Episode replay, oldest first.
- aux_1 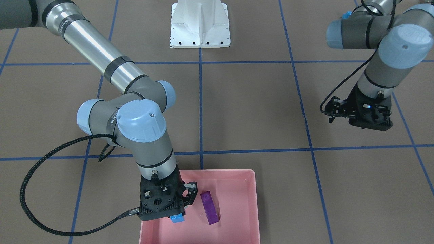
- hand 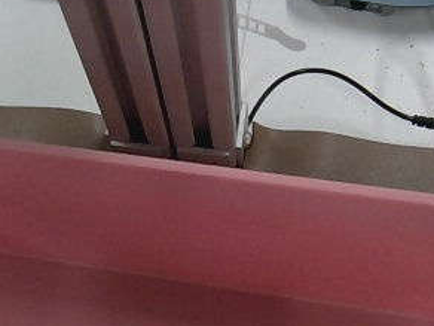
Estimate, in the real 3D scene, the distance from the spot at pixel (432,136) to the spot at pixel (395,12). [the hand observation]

113 millimetres

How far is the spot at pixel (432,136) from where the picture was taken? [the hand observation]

472 millimetres

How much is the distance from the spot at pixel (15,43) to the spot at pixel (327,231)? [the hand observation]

368 millimetres

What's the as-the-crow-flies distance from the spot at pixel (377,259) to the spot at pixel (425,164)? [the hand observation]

97 millimetres

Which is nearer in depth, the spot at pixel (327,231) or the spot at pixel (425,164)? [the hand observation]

the spot at pixel (327,231)

